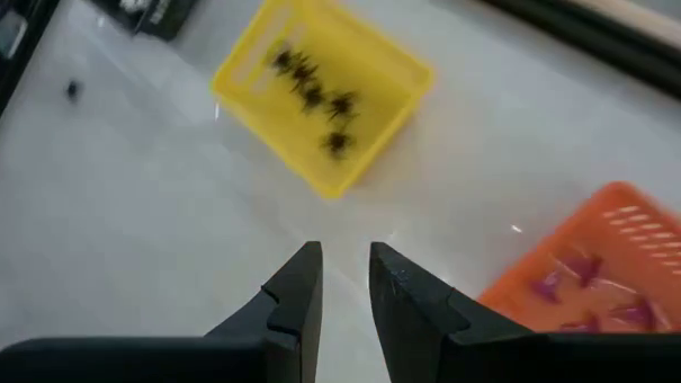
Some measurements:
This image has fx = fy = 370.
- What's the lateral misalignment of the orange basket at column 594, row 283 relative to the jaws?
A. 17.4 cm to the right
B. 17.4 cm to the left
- A
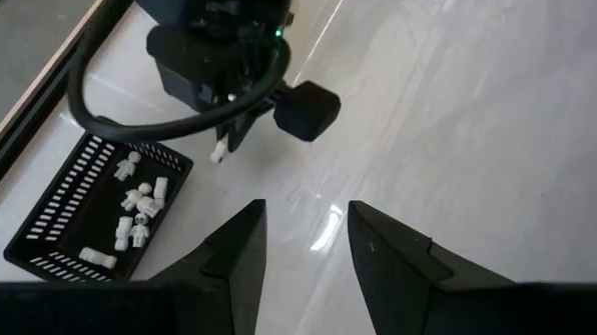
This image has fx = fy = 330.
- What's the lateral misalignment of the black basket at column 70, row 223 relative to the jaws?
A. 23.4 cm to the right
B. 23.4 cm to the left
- B
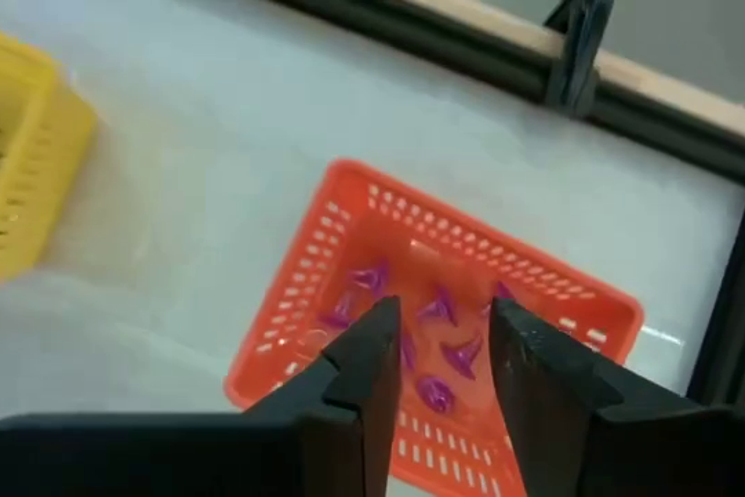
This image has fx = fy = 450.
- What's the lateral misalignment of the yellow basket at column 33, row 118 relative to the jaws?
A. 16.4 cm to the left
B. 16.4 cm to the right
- A
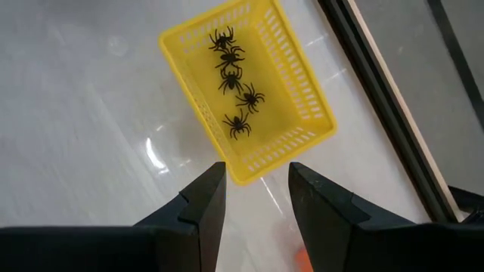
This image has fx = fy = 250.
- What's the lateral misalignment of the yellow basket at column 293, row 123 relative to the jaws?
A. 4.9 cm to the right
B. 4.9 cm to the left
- A
